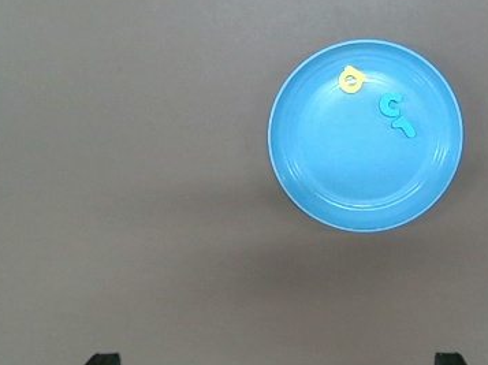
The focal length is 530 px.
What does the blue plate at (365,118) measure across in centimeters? 19.7 cm
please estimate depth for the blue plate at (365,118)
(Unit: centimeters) 55.4 cm
